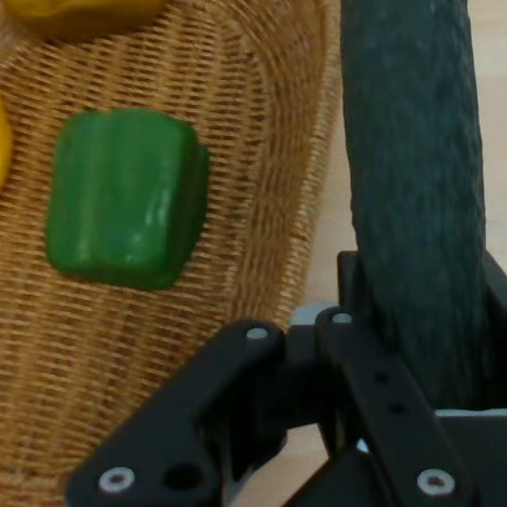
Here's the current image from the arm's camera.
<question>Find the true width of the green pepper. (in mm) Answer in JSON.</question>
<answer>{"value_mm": 74}</answer>
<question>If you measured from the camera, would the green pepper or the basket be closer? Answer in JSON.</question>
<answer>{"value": "green pepper"}</answer>
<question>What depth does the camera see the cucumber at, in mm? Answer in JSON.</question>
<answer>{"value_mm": 152}</answer>
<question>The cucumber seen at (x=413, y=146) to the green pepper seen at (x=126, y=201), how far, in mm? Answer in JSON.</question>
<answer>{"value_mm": 200}</answer>
